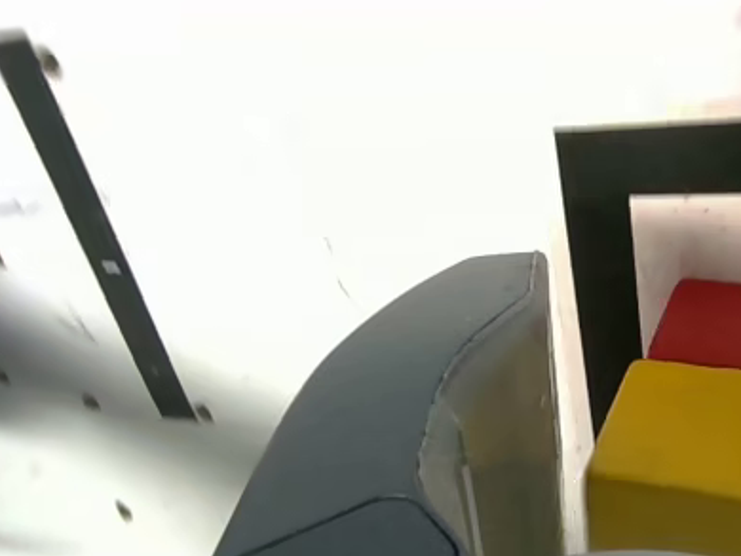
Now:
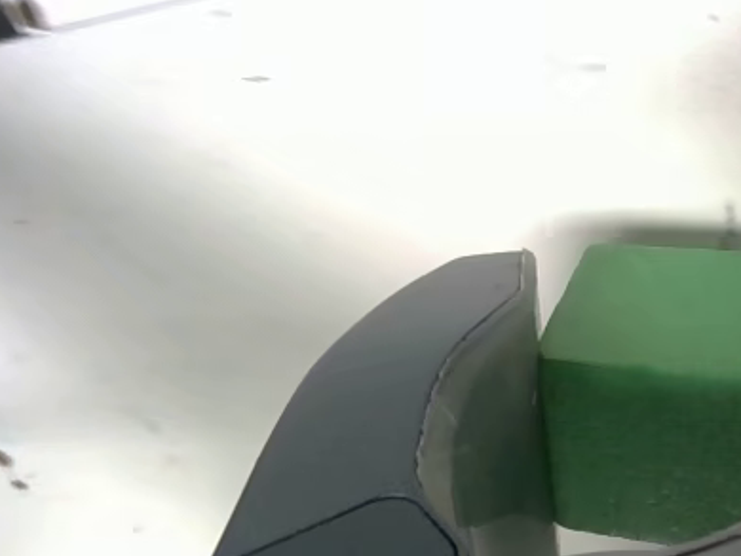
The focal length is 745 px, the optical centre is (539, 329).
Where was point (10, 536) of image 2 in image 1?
out of view
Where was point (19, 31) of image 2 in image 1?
[195, 418]
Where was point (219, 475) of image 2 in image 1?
out of view
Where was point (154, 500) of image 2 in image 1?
out of view
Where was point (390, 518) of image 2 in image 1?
on the gripper
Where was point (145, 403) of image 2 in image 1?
out of view
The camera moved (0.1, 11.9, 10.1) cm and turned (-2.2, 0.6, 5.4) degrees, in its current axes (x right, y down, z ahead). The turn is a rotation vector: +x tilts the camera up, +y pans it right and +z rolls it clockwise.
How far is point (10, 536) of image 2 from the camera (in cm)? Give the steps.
Match in image 1: out of view, so can't triangulate
Estimated depth ≈ 36.7 cm
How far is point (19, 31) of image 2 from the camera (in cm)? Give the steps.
Match in image 1: (195, 418)
Lens distortion: small
Corrected for the turn = (195, 418) rotated by (2.2, -0.6, -5.4) degrees = (196, 422)
Parallax in y = 422 − 31 = 391 px
Pixels from centre = 422 − 329 = 93 px
Depth = (focal length × move down − pixels from centre × move ahead) / parallax = (745 × 11.9 − 93 × 10.1) / 391 = (8865.5 − 939.3) / 391 = 7926.2 / 391 = 20.3 cm
